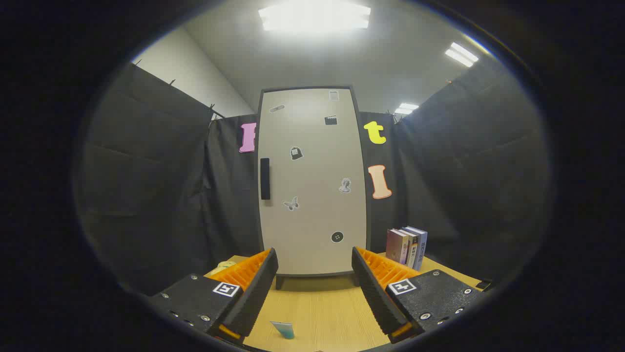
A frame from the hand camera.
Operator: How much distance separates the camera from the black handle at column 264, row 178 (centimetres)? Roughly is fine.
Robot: 48
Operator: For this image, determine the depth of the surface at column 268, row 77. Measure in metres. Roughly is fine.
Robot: 2.02
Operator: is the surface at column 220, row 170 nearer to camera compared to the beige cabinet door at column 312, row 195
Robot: no
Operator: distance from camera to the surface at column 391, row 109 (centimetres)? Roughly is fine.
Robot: 304
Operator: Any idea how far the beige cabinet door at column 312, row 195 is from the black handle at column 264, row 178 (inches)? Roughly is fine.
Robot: 6
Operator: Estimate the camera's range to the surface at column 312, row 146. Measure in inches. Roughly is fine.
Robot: 19
